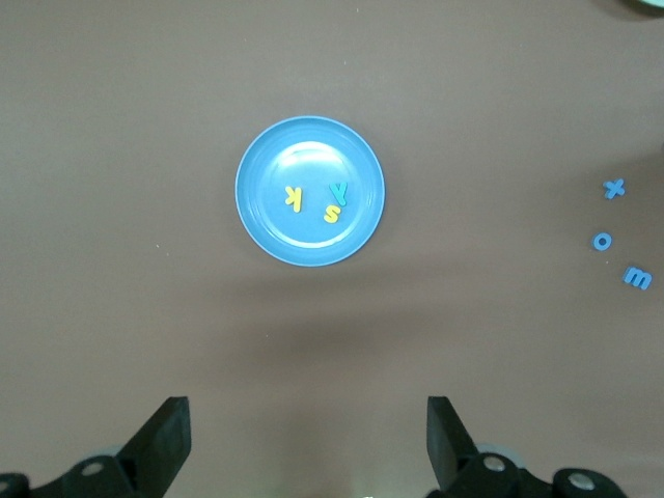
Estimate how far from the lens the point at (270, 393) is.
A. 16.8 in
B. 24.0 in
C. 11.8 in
B
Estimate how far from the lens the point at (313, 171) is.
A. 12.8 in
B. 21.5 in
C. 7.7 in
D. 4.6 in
B
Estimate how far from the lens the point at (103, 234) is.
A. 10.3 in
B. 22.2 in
B
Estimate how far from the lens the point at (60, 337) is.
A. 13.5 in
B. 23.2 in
B
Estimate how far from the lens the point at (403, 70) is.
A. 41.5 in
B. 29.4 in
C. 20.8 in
C
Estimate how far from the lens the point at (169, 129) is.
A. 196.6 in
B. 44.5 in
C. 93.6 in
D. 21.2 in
D
